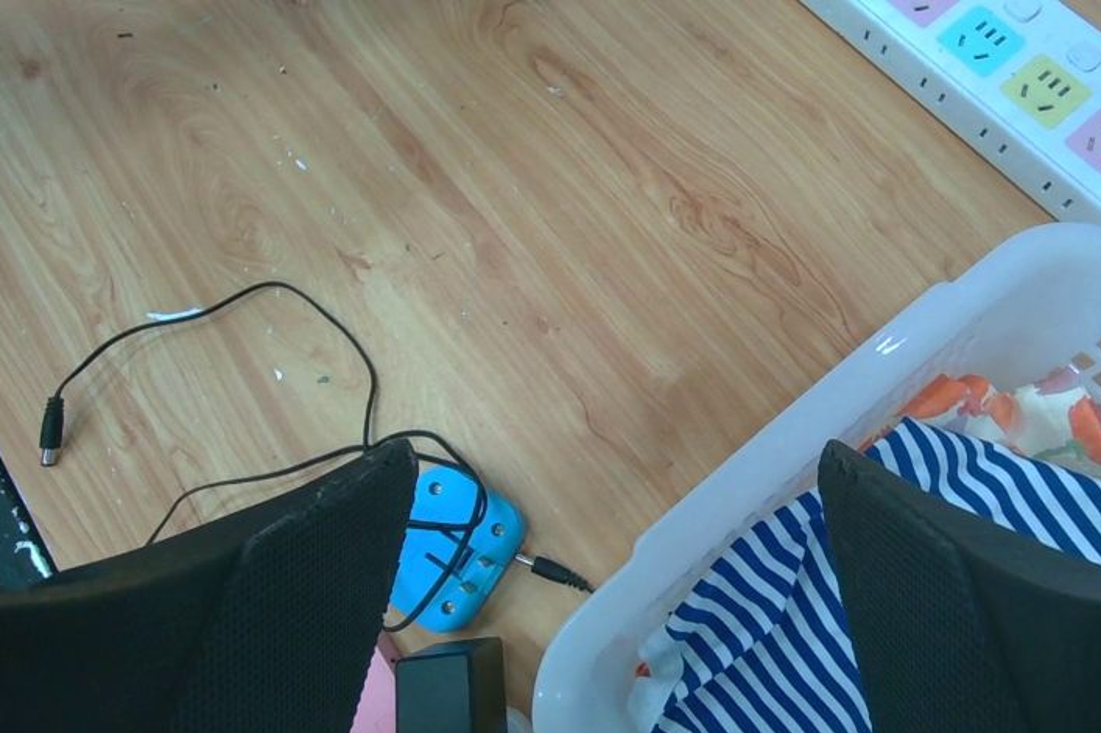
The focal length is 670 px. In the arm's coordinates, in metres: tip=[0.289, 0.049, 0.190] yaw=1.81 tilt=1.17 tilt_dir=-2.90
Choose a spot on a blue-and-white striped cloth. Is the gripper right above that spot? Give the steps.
Blue-and-white striped cloth: at (770, 688)
Where the gripper would land: (634, 523)
Gap right in the image ~ 0.051 m
Gap up in the image ~ -0.064 m
Image right, in the arm's axes = (cos(yaw), sin(yaw)) = (cos(1.81), sin(1.81)) = (-0.237, 0.972)
Image up, in the arm's axes = (-sin(yaw), cos(yaw)) = (-0.972, -0.237)
Move = gap right * image right + gap up * image up = 0.051 * (-0.237, 0.972) + (-0.064) * (-0.972, -0.237) = (0.050, 0.065) m
Goal = tip + move = (0.289, 0.049) + (0.050, 0.065) = (0.339, 0.114) m
Distance to move = sqrt(0.050**2 + 0.065**2) = 0.082 m
Lined up (within 0.02 m)? 0.082 >= 0.02, so no
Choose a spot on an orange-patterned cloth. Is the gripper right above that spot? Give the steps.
Orange-patterned cloth: at (1044, 419)
Where the gripper would land: (634, 523)
Gap right in the image ~ 0.162 m
Gap up in the image ~ 0.035 m
Image right, in the arm's axes = (cos(yaw), sin(yaw)) = (cos(1.81), sin(1.81)) = (-0.237, 0.972)
Image up, in the arm's axes = (-sin(yaw), cos(yaw)) = (-0.972, -0.237)
Move = gap right * image right + gap up * image up = 0.162 * (-0.237, 0.972) + 0.035 * (-0.972, -0.237) = (-0.072, 0.149) m
Goal = tip + move = (0.289, 0.049) + (-0.072, 0.149) = (0.217, 0.198) m
Distance to move = sqrt((-0.072)**2 + 0.149**2) = 0.165 m
Lined up (within 0.02 m)? 0.165 >= 0.02, so no
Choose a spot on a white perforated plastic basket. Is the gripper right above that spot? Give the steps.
White perforated plastic basket: at (1072, 296)
Where the gripper would land: (634, 523)
Gap right in the image ~ 0.162 m
Gap up in the image ~ 0.073 m
Image right, in the arm's axes = (cos(yaw), sin(yaw)) = (cos(1.81), sin(1.81)) = (-0.237, 0.972)
Image up, in the arm's axes = (-sin(yaw), cos(yaw)) = (-0.972, -0.237)
Move = gap right * image right + gap up * image up = 0.162 * (-0.237, 0.972) + 0.073 * (-0.972, -0.237) = (-0.109, 0.140) m
Goal = tip + move = (0.289, 0.049) + (-0.109, 0.140) = (0.180, 0.189) m
Distance to move = sqrt((-0.109)**2 + 0.140**2) = 0.177 m
Lined up (within 0.02 m)? 0.177 >= 0.02, so no
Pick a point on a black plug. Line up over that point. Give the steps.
Black plug: at (53, 413)
Where the gripper would land: (634, 523)
Gap right in the image ~ -0.294 m
Gap up in the image ~ 0.053 m
Image right, in the arm's axes = (cos(yaw), sin(yaw)) = (cos(1.81), sin(1.81)) = (-0.237, 0.972)
Image up, in the arm's axes = (-sin(yaw), cos(yaw)) = (-0.972, -0.237)
Move = gap right * image right + gap up * image up = -0.294 * (-0.237, 0.972) + 0.053 * (-0.972, -0.237) = (0.018, -0.298) m
Goal = tip + move = (0.289, 0.049) + (0.018, -0.298) = (0.307, -0.249) m
Distance to move = sqrt(0.018**2 + (-0.298)**2) = 0.299 m
Lined up to begin with (within 0.02 m)? 0.299 >= 0.02, so no
